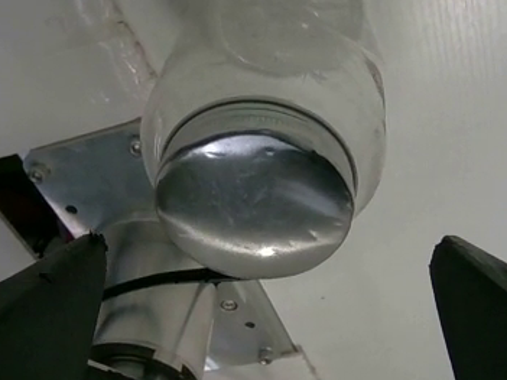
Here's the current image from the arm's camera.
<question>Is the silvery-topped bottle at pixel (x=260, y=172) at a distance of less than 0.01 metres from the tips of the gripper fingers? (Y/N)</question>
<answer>N</answer>
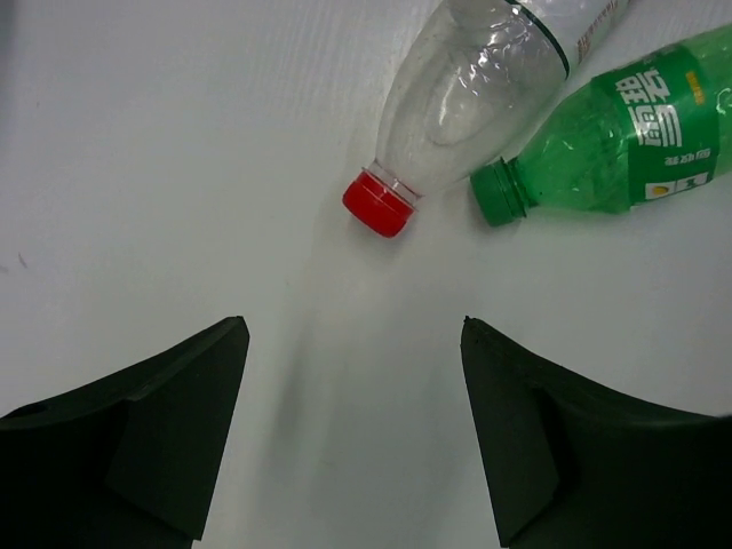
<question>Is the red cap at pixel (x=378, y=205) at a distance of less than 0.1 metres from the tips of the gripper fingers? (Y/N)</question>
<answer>Y</answer>
